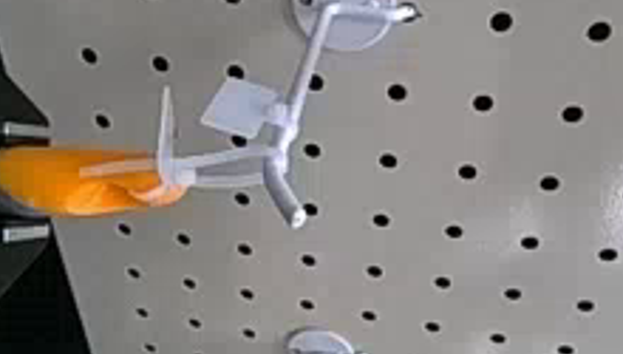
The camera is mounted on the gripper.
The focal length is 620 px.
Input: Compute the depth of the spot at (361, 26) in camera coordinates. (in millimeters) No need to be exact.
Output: Around 199 millimetres
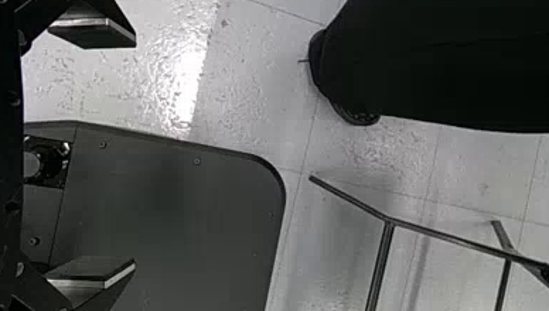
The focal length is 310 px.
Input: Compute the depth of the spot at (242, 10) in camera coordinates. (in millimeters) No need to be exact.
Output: Around 704 millimetres
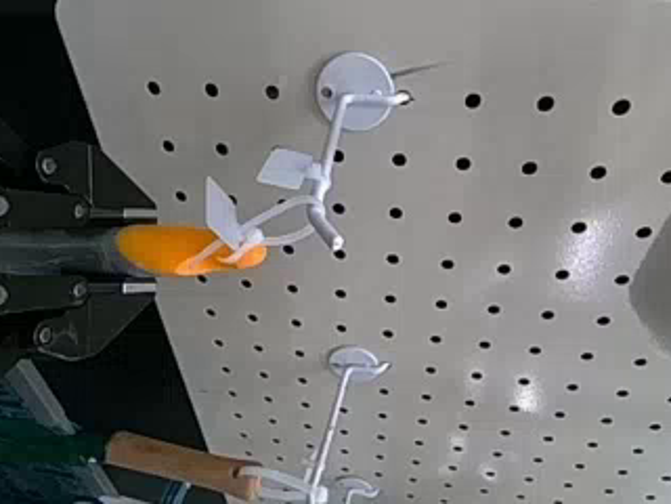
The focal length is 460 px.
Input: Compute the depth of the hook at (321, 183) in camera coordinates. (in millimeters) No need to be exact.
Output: Around 142 millimetres
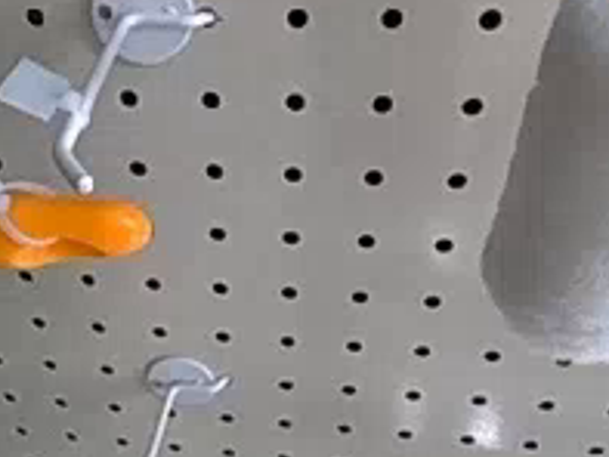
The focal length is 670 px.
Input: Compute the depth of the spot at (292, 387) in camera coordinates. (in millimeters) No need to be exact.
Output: Around 319 millimetres
